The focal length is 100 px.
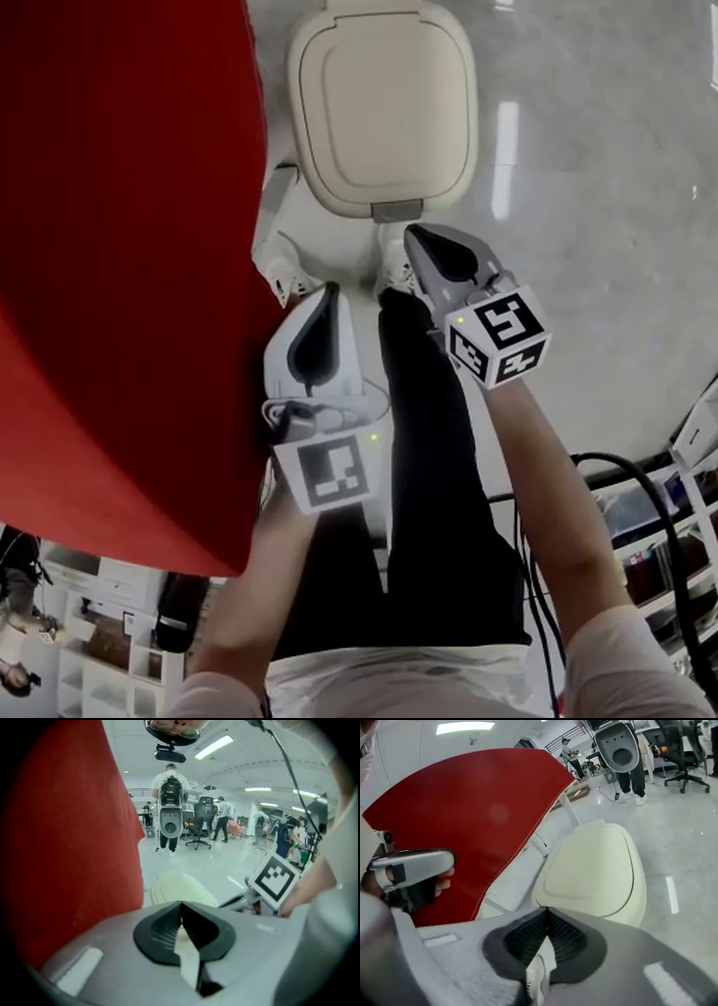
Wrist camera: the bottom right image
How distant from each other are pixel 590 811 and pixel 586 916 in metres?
1.735

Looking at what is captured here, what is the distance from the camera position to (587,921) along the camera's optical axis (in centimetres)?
6.7

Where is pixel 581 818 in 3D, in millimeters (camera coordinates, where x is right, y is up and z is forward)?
(652, 697, 1400)

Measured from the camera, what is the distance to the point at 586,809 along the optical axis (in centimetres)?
152.6

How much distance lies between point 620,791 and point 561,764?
1700mm

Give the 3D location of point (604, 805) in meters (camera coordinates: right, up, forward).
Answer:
(0.991, 0.873, 1.214)

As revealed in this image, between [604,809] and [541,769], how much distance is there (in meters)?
1.289

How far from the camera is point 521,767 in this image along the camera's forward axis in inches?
10.00

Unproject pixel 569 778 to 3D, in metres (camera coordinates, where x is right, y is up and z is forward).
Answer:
(0.161, 0.456, 0.427)

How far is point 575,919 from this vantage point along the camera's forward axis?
74 mm

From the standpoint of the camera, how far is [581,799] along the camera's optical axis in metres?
2.069

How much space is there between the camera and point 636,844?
548 millimetres

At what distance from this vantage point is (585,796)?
6.787 feet

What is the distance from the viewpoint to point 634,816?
70.9cm

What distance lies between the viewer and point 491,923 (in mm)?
67
